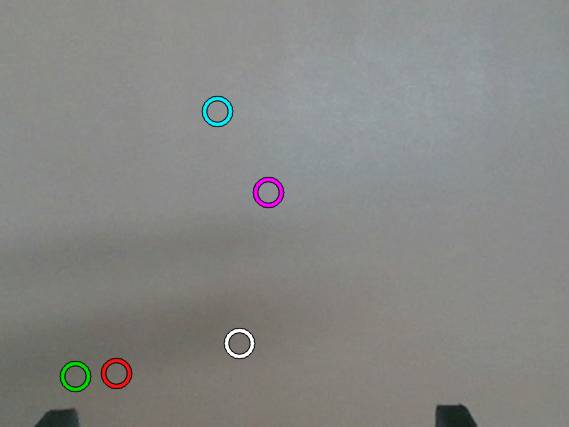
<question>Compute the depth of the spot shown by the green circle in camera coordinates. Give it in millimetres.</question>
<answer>The distance between the lens and the spot shown by the green circle is 611 millimeters.</answer>
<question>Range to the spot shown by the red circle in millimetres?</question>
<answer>The spot shown by the red circle has a depth from the camera of 611 millimeters.</answer>
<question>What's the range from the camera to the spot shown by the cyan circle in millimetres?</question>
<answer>In camera coordinates, the spot shown by the cyan circle has a depth of 589 millimeters.</answer>
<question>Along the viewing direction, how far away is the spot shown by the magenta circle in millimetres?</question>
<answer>The spot shown by the magenta circle appears at a camera distance of 596 millimeters.</answer>
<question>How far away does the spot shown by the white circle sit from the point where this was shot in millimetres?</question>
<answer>Seen from the camera, the spot shown by the white circle lies at a depth of 609 millimeters.</answer>
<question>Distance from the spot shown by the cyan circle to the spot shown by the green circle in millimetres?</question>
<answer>distance from the spot shown by the green circle to the spot shown by the cyan circle is roughly 300 millimeters</answer>
